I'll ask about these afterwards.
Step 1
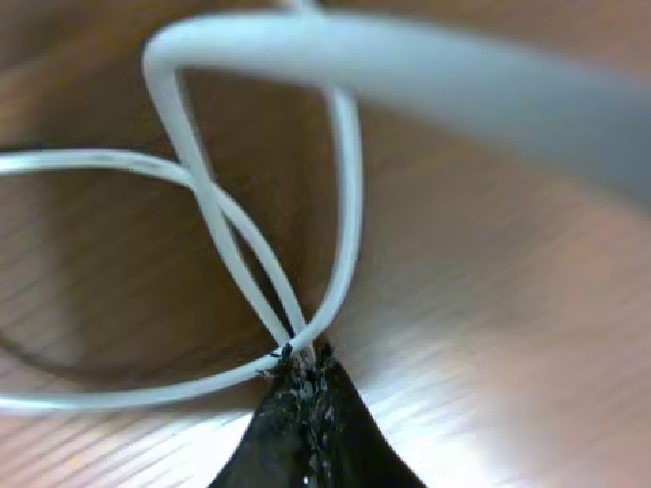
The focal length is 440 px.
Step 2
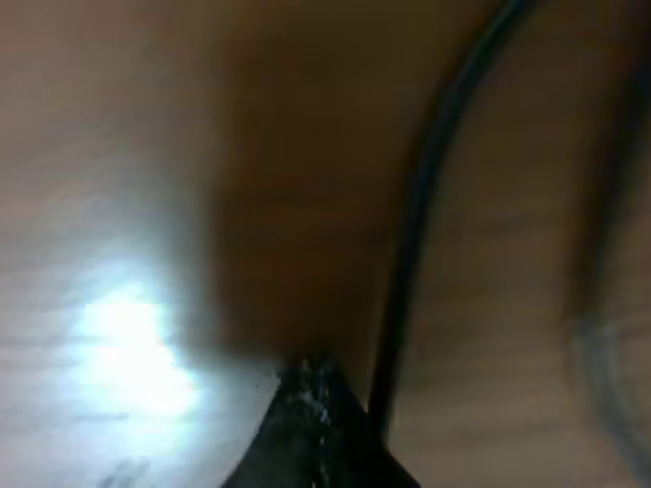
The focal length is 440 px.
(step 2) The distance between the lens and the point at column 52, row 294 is eight centimetres.
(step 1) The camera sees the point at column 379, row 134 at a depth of nine centimetres.
